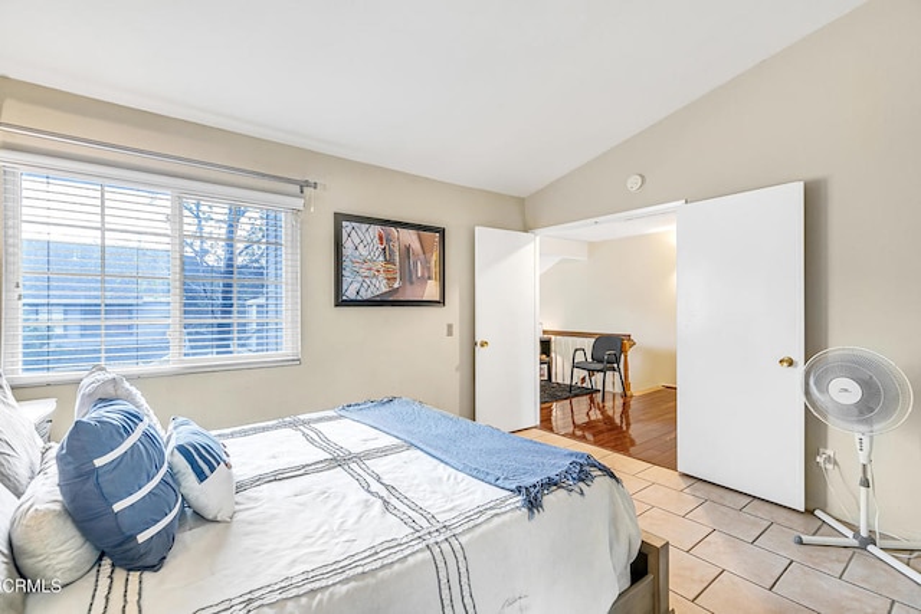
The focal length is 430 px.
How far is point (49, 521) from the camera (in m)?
0.920
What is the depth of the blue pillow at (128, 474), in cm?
97.4
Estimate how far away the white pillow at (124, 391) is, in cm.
146.7
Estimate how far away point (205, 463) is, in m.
1.228
